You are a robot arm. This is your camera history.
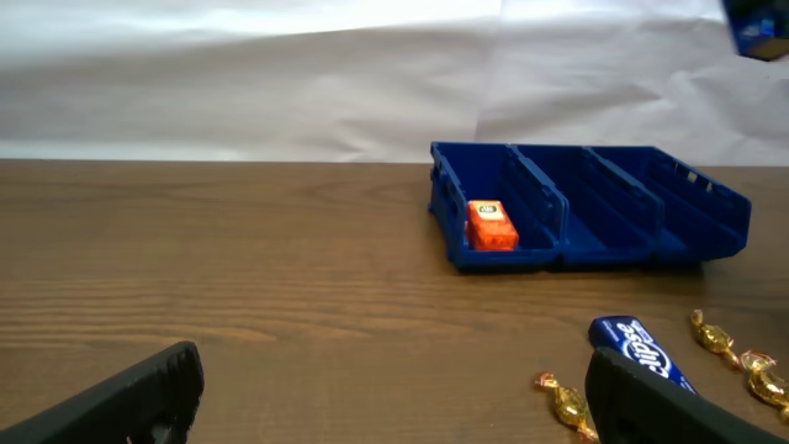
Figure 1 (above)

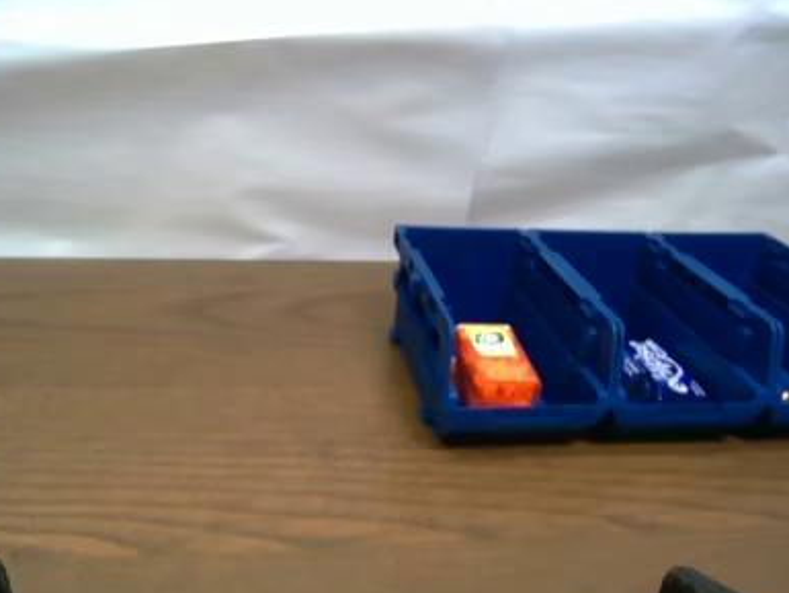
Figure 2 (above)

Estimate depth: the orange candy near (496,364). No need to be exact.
398 mm
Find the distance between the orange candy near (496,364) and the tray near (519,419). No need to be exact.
36 mm
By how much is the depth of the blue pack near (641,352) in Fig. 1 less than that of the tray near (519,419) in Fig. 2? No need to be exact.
90 mm
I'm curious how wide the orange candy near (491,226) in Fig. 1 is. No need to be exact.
45 mm
